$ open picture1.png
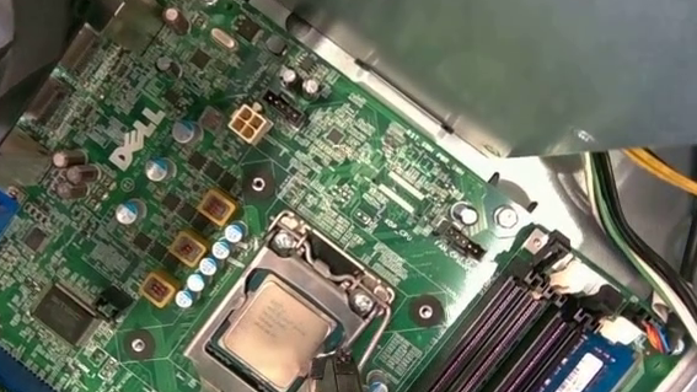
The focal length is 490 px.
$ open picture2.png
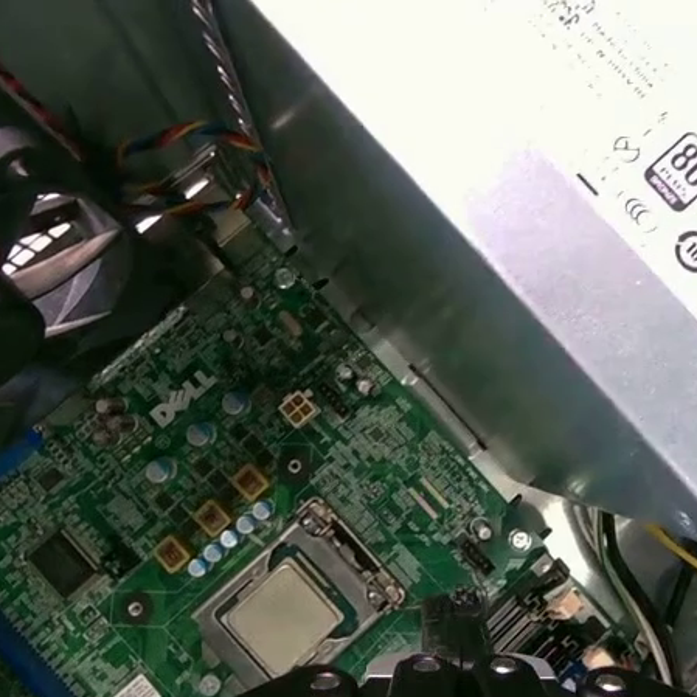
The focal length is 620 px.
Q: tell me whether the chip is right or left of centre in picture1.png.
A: left
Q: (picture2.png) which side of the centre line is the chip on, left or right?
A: left
